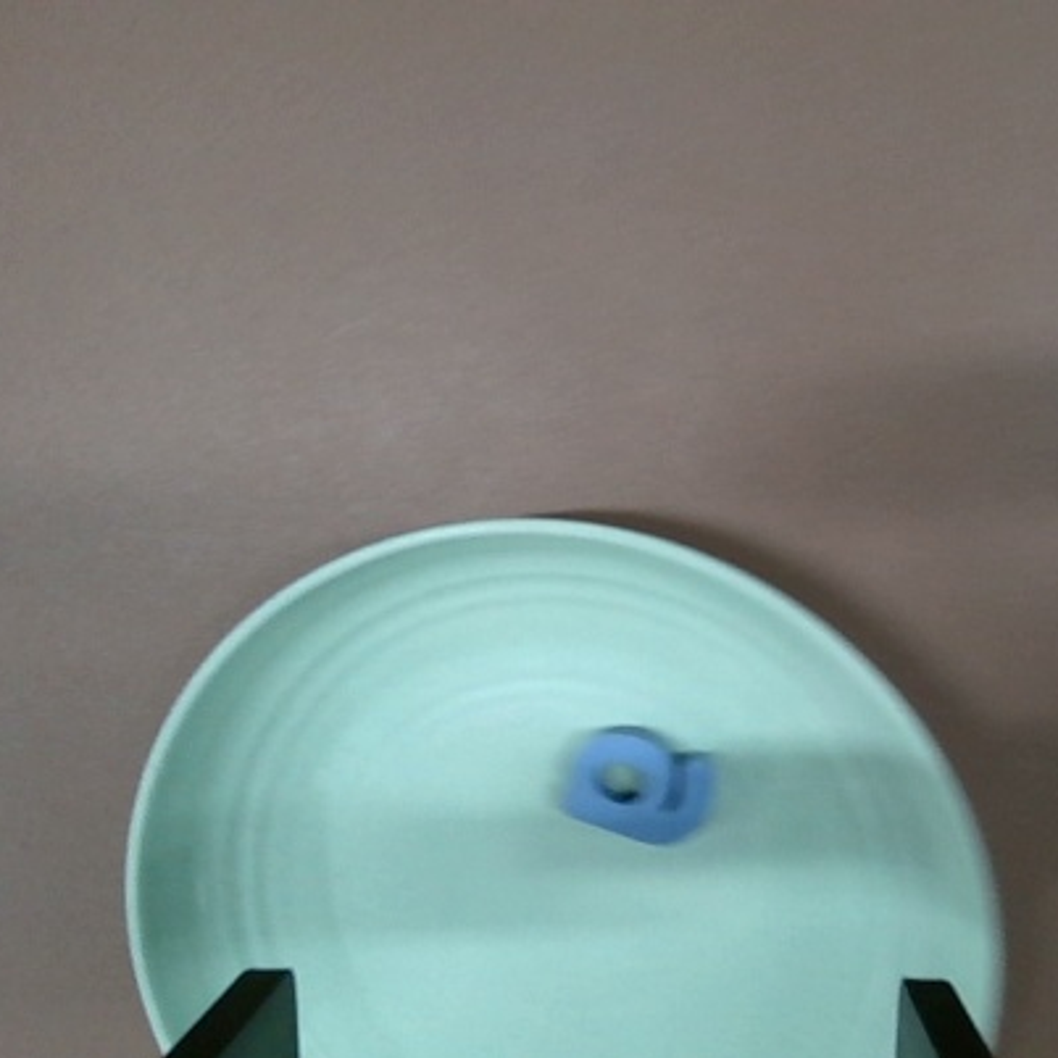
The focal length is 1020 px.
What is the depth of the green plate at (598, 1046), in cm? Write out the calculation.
Actual size ≈ 19.6 cm
Edge pixels: (127, 892), (990, 892)
Apparent size = 990 − 127 = 863 px
Depth = focal length × actual size / apparent size = 1020 × 19.6 / 863 = 23.2 cm
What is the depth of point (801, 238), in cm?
21.8
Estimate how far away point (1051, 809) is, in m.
0.236
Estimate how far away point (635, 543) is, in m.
0.209
